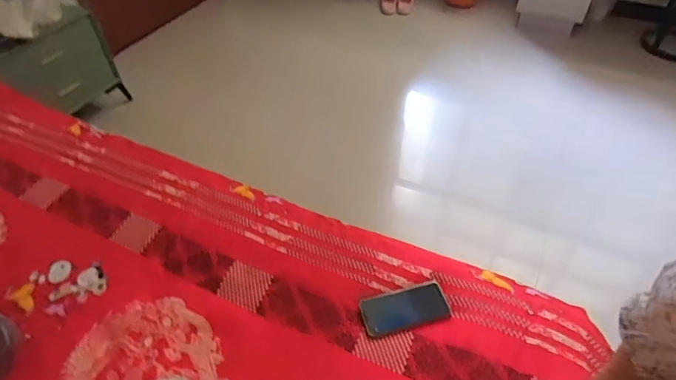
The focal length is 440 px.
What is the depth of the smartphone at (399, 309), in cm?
82.1
